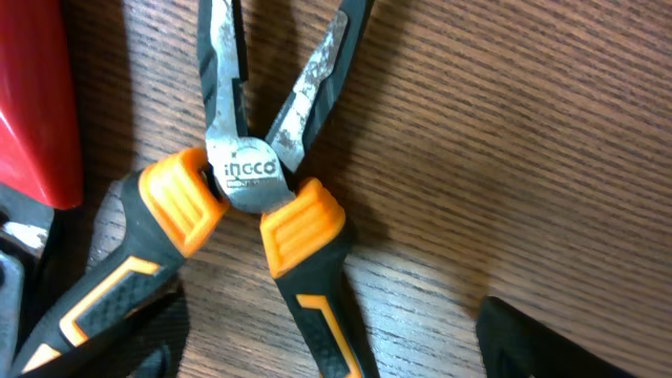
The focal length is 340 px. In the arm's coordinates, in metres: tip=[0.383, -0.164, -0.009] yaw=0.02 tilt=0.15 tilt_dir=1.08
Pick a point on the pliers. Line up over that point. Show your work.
Pliers: pixel (181, 193)
Where the gripper would land: (332, 312)
Error right in the picture ≈ -0.031 m
Error up in the picture ≈ 0.040 m
Picture right, in the arm's axes = (cos(yaw), sin(yaw)) = (cos(0.02), sin(0.02)) = (1.000, 0.020)
Picture up, in the arm's axes = (-sin(yaw), cos(yaw)) = (-0.020, 1.000)
Move = error right · picture right + error up · picture up = -0.031 · (1.000, 0.020) + 0.040 · (-0.020, 1.000) = (-0.032, 0.039) m
Target = tip + move = (0.383, -0.164) + (-0.032, 0.039) = (0.351, -0.125) m
Length of the move = √((-0.032)² + 0.039²) = 0.050 m
Lined up before moving (within 0.02 m)? 0.050 ≥ 0.02, so no
